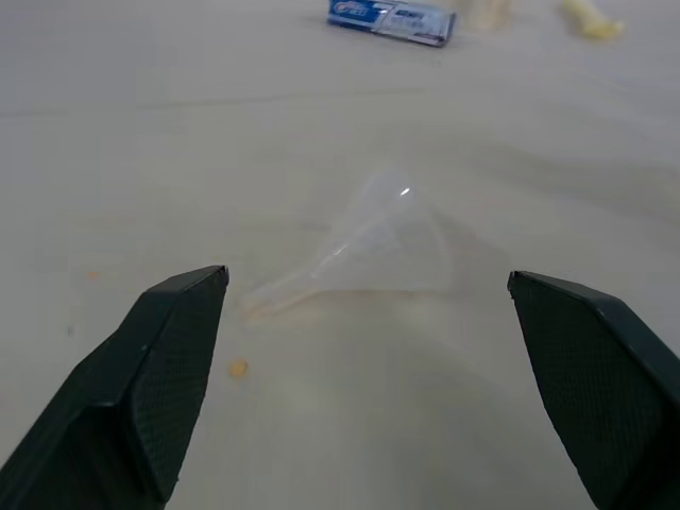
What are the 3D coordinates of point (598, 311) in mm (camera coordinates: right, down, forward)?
(44, 9, 71)

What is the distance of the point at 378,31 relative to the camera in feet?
1.518

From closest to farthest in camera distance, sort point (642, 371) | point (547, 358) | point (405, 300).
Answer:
point (642, 371) → point (547, 358) → point (405, 300)

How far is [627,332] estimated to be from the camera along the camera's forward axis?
0.218 ft

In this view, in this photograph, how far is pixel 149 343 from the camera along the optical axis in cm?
6.3

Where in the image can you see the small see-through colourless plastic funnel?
[374,245]

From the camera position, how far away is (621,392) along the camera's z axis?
0.211ft

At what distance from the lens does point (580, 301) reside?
7.5cm

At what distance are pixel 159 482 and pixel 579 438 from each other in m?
0.071

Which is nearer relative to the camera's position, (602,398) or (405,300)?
(602,398)

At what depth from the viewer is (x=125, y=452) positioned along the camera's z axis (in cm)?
6.0

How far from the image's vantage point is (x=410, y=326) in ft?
0.476

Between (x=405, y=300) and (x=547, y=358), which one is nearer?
(x=547, y=358)

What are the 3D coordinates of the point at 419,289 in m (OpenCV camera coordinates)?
(0.031, 0.013, 0.162)

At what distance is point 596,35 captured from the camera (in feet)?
1.693

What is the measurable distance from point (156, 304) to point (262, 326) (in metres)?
0.076

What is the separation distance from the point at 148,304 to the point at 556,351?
77 millimetres
